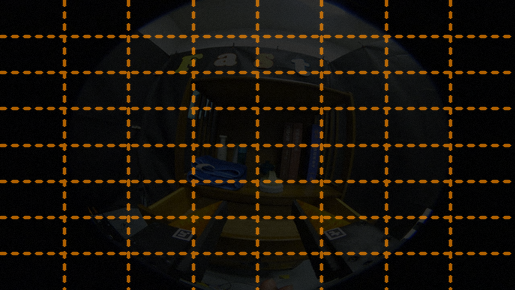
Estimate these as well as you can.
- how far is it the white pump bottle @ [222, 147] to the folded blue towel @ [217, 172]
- 20.1 cm
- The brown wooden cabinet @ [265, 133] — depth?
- 67.1 cm
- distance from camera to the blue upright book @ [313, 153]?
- 50.1 cm
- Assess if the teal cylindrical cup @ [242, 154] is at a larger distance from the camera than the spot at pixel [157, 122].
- no
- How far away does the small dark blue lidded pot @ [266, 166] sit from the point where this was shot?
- 56.8 cm
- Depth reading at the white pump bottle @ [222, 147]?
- 55.5 cm
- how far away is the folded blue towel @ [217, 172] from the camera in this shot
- 37.8 cm
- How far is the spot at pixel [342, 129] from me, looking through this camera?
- 91.0 cm
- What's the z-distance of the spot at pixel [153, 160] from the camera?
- 94.0 cm
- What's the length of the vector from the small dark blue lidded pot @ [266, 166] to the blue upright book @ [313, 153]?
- 20.9 cm
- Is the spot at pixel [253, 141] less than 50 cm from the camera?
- no
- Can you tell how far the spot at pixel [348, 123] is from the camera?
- 35.7 cm
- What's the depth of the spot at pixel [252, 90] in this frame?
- 41.0 cm
